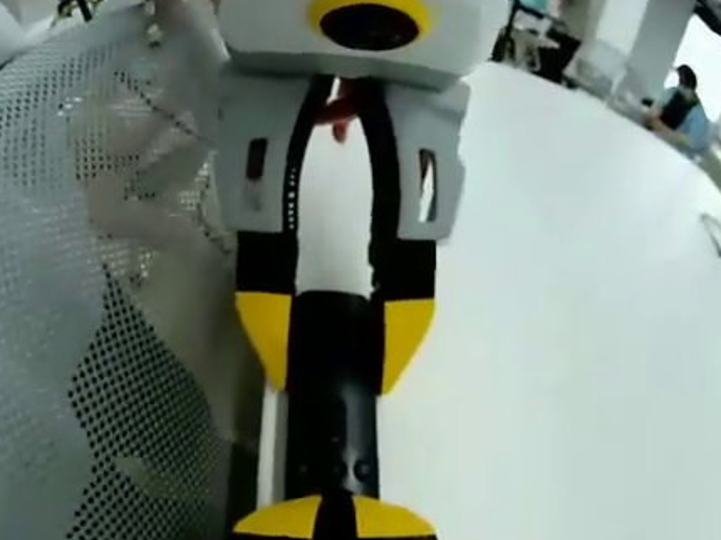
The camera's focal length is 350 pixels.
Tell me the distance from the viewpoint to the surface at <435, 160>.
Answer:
~12.7 centimetres
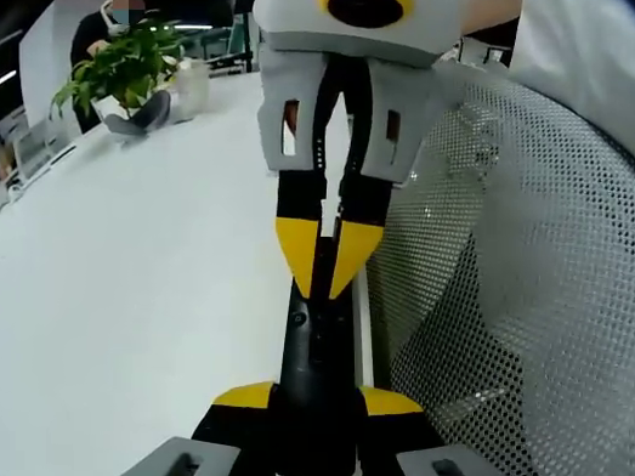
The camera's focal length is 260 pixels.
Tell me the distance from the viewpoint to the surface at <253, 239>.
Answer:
~20.5 centimetres
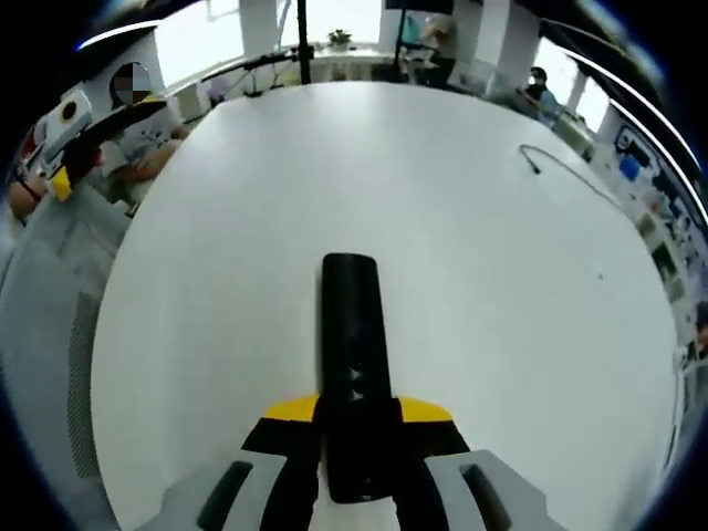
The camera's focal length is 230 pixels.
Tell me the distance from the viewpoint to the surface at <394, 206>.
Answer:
~20.1 centimetres
